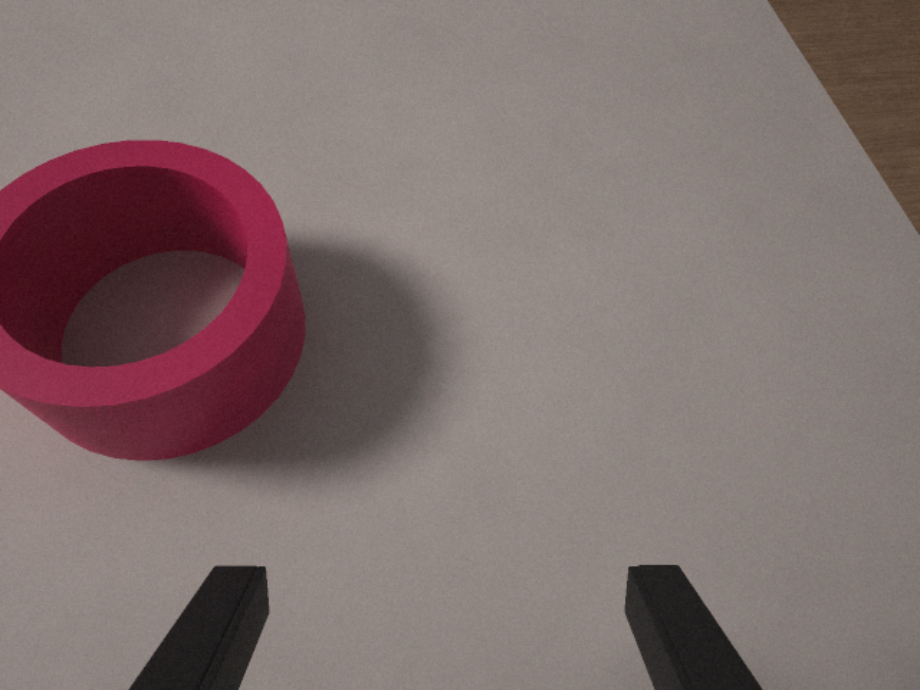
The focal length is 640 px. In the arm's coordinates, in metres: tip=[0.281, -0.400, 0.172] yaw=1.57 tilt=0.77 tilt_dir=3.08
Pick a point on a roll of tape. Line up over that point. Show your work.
Roll of tape: pixel (120, 226)
Where the gripper would land if it went straight down: (426, 631)
Offset right in the picture ≈ -0.118 m
Offset up in the picture ≈ 0.136 m
Picture right, in the arm's axes = (cos(yaw), sin(yaw)) = (cos(1.57), sin(1.57)) = (0.001, 1.000)
Picture up, in the arm's axes = (-sin(yaw), cos(yaw)) = (-1.000, 0.001)
Move = offset right · picture right + offset up · picture up = -0.118 · (0.001, 1.000) + 0.136 · (-1.000, 0.001) = (-0.136, -0.118) m
New position = tip + move = (0.281, -0.400) + (-0.136, -0.118) = (0.145, -0.518) m
Distance to move = √((-0.136)² + (-0.118)²) = 0.180 m
Lined up before the move (within 0.02 m)? 0.180 ≥ 0.02, so no
